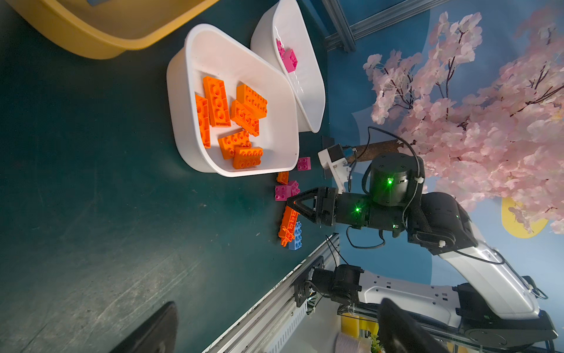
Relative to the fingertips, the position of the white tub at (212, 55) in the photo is higher.
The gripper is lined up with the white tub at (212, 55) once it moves 0.086 meters to the left and 0.124 meters up.
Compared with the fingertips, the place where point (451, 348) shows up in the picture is lower.
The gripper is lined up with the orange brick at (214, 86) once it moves 0.090 meters to the left and 0.090 meters up.
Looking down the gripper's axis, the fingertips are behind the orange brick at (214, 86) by 0.260 meters.
